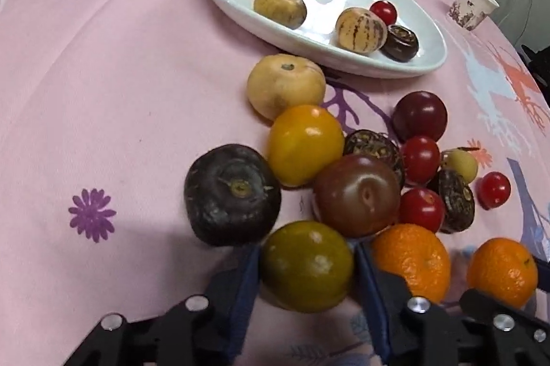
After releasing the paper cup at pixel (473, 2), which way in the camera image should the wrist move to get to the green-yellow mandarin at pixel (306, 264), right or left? left
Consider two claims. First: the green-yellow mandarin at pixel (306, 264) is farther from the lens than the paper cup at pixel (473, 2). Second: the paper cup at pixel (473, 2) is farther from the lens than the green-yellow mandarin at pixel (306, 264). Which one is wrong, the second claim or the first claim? the first claim
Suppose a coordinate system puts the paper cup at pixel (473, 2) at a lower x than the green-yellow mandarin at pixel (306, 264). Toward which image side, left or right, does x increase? left
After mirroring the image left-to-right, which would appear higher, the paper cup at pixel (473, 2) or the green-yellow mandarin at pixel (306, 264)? the paper cup
